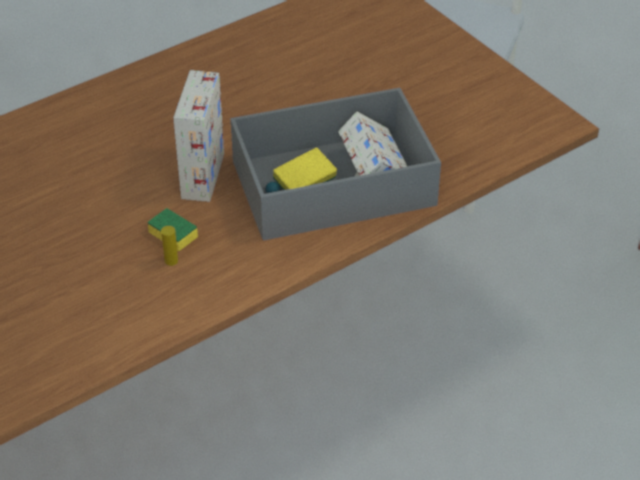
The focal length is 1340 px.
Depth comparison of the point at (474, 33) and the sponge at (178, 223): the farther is the point at (474, 33).
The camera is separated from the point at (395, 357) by 3.55 metres.
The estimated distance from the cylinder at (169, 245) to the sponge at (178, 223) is 0.10 metres.
